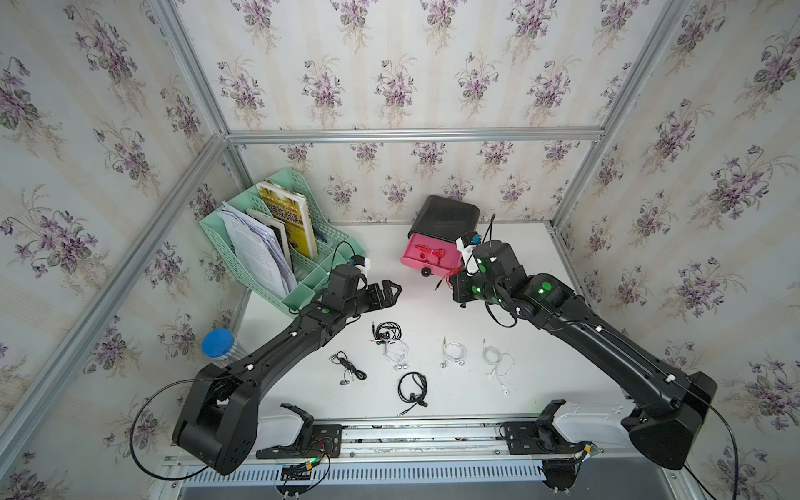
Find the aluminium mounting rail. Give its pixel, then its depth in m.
(394, 437), 0.763 m
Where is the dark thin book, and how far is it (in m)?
(277, 226), 0.931 m
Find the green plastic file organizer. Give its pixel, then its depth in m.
(333, 253), 1.027 m
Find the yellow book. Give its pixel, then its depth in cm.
(291, 207), 93.3 cm
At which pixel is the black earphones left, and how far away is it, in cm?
(341, 357), 87.9 cm
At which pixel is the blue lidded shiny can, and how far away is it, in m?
(215, 343), 0.710 m
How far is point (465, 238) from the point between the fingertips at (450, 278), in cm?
13.6
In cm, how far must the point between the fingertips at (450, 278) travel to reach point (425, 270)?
17.3
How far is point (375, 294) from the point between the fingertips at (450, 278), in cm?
18.9
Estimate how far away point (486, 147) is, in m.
1.033
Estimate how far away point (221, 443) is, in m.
0.406
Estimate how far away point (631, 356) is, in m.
0.428
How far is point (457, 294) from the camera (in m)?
0.638
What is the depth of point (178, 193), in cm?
75.3
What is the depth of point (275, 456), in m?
0.726
